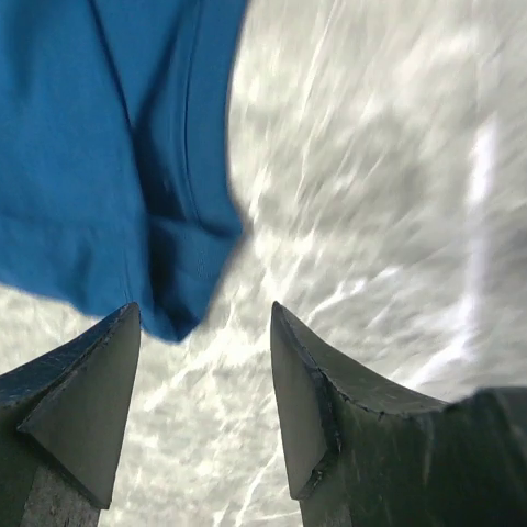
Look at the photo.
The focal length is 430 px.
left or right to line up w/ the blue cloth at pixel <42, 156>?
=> left
